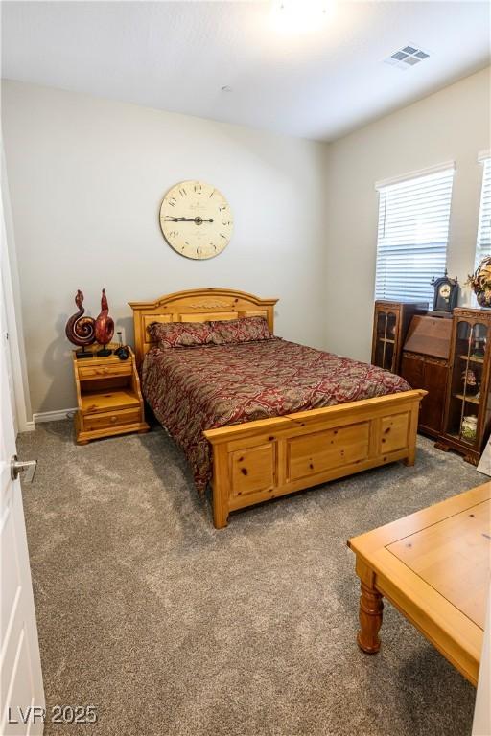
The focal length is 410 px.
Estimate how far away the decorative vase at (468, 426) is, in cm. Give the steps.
Opposite edges: (471, 415), (468, 441)
Actual size ≈ 19.4 cm
Size in pixels = √((471 − 468)² + (441 − 415)²) = 26 px
Distance = focal length × actual size / size in pixels = 410 × 19.4 / 26 = 305.9 cm
